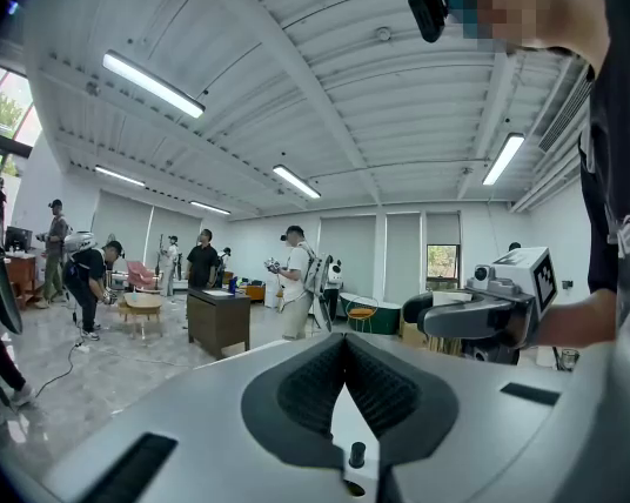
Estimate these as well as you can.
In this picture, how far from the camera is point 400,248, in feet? 12.1ft
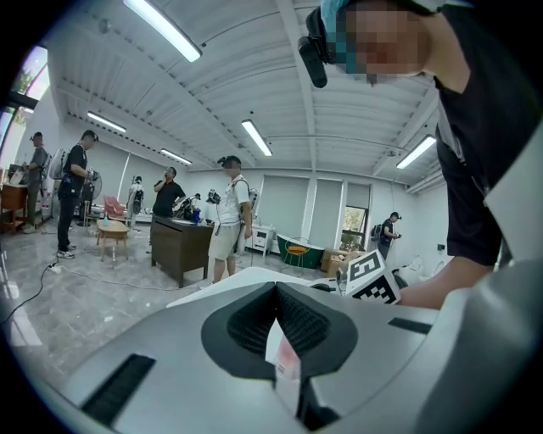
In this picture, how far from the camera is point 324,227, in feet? 12.0ft
